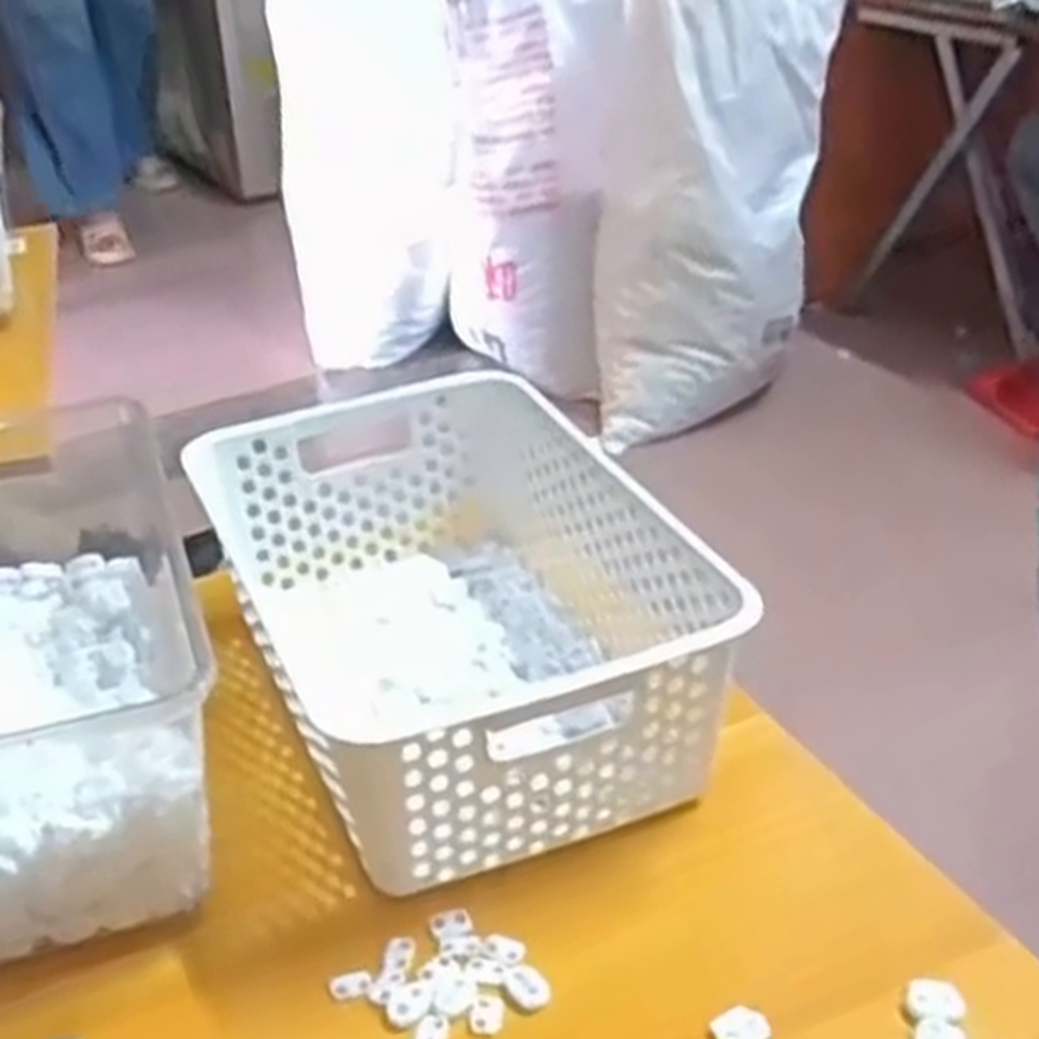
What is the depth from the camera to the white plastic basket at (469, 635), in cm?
70.4
